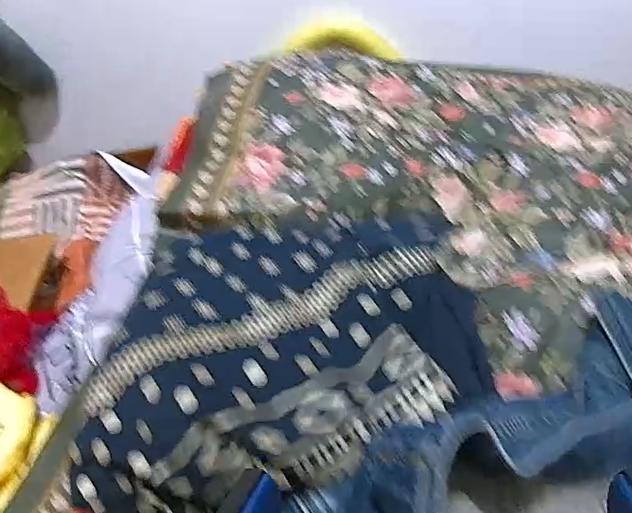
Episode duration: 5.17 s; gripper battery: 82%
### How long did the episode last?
The episode lasted 5.17 s.

### Which object has the greater depth, the floral bedspread located at (508,156) or the folded navy patterned cloth located at (293,373)?
floral bedspread

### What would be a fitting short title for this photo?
Patterned fabrics and denim

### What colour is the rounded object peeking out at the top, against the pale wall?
Yellow

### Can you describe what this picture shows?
A navy cloth with cream patterns and a piece of blue denim lie on a dark green floral cover, with assorted colourful items piled to the left.

